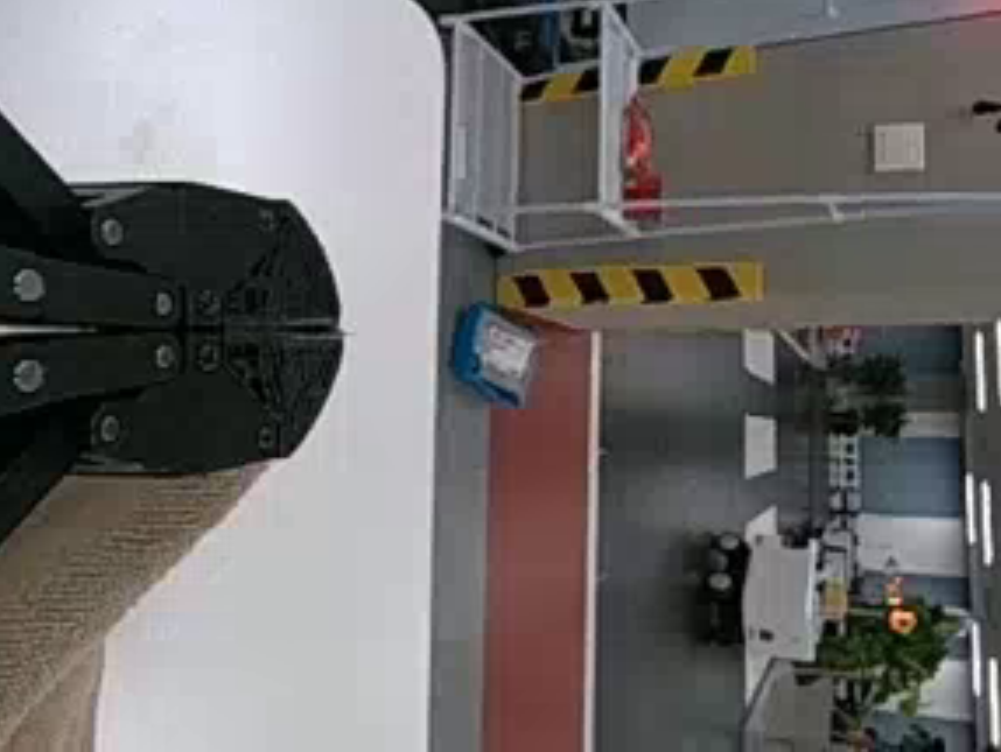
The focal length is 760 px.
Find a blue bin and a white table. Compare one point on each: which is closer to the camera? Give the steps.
Blue bin: at (470, 344), depth ≈ 205.1 cm
White table: at (327, 613), depth ≈ 42.8 cm
Depths: 42.8 < 205.1
Answer: white table
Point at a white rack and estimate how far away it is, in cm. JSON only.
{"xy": [610, 103], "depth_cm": 190.5}
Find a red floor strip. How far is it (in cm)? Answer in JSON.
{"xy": [533, 578], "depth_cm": 250.6}
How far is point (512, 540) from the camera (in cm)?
238.4
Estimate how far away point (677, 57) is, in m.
2.192
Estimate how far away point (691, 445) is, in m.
4.668
